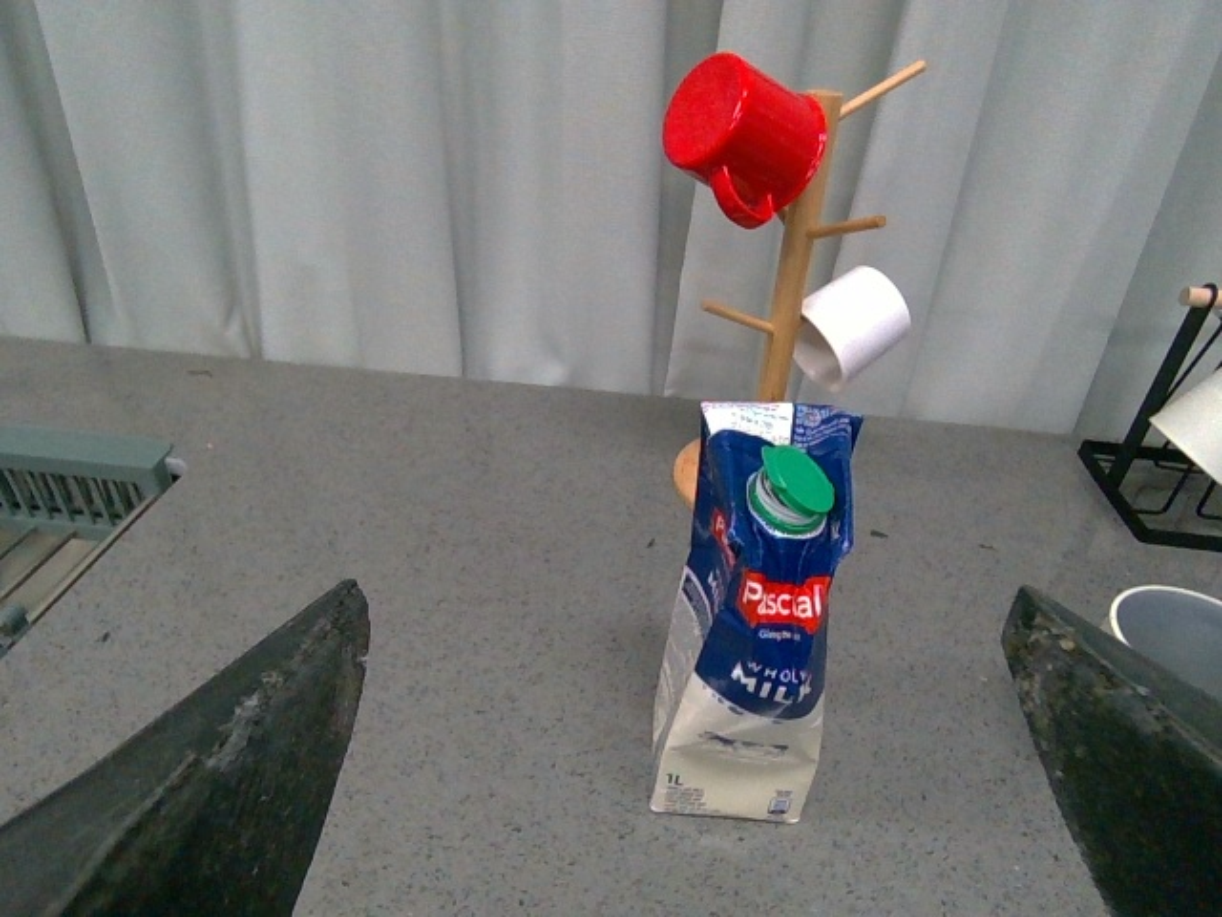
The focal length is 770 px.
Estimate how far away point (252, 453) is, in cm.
61.7
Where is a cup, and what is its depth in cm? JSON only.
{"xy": [739, 132], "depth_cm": 40.6}
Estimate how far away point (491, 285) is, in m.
0.700
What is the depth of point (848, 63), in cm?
57.3
